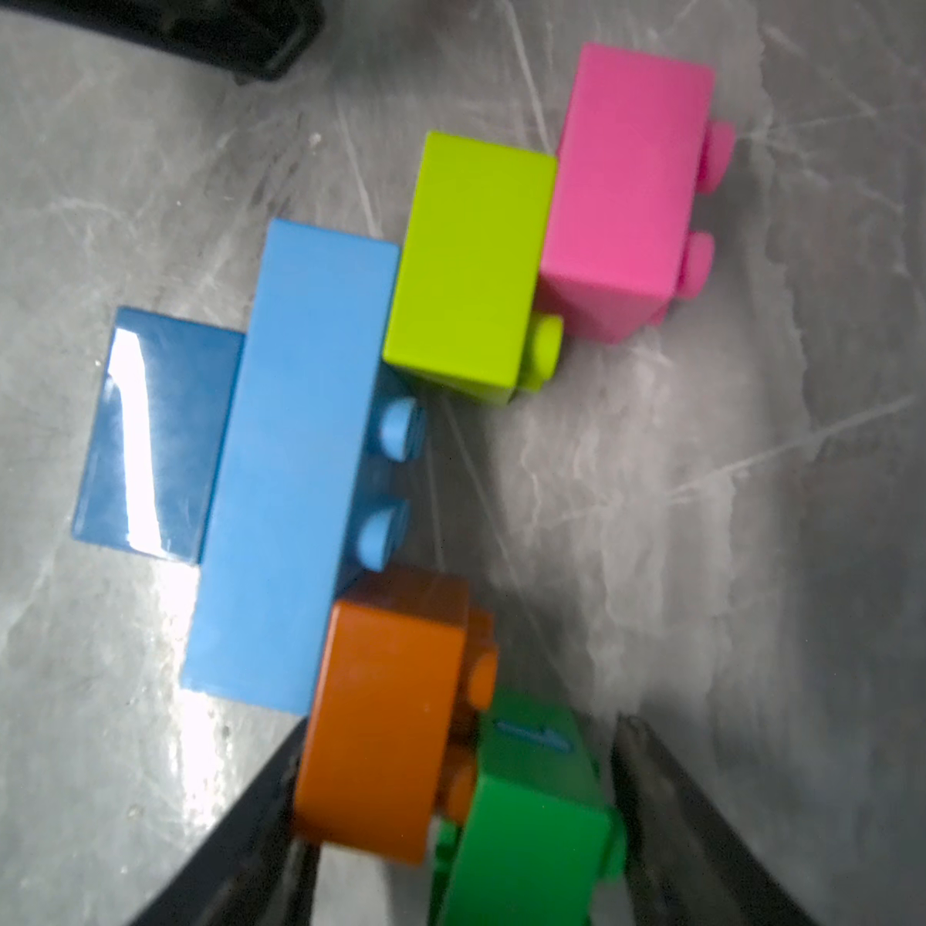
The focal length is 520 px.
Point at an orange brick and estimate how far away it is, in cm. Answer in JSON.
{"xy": [408, 670], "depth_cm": 6.9}
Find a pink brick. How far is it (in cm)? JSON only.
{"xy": [644, 149], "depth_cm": 7.3}
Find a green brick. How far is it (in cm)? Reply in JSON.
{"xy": [469, 336], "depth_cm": 7.3}
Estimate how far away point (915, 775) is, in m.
0.102
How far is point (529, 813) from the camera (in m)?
0.067
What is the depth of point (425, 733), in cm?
6.9
